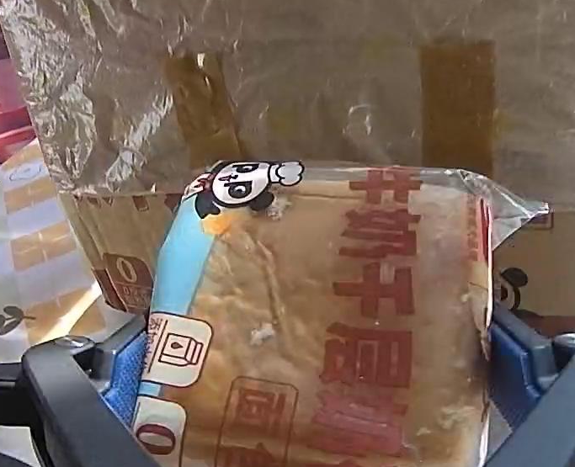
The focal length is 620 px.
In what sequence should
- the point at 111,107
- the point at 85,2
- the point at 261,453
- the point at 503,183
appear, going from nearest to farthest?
the point at 261,453
the point at 503,183
the point at 85,2
the point at 111,107

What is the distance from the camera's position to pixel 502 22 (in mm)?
200

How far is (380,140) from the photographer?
246 millimetres

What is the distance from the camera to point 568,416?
71 mm

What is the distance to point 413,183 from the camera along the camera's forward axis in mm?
126

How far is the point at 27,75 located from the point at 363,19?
18.7 cm

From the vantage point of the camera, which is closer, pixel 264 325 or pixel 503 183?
pixel 264 325

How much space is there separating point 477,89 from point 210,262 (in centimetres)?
14.0

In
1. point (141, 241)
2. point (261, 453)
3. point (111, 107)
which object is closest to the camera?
point (261, 453)

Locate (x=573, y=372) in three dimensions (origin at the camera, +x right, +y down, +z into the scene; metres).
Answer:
(0.040, 0.021, 0.081)

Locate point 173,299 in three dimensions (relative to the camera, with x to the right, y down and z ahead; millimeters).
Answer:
(-22, 13, 120)

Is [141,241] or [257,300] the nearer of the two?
[257,300]

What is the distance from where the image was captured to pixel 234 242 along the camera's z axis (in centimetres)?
12.5

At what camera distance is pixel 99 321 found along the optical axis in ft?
1.312

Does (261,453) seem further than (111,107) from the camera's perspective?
No

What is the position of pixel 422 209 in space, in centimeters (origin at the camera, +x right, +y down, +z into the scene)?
(2.6, -0.4, 12.2)

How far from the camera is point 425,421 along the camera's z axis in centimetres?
10.2

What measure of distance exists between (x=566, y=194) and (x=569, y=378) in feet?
0.558

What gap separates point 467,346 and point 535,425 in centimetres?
3.8

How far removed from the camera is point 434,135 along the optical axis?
0.772 feet

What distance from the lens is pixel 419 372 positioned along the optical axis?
10.6 centimetres

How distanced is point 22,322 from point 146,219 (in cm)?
15.9

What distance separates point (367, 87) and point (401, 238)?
0.130 meters
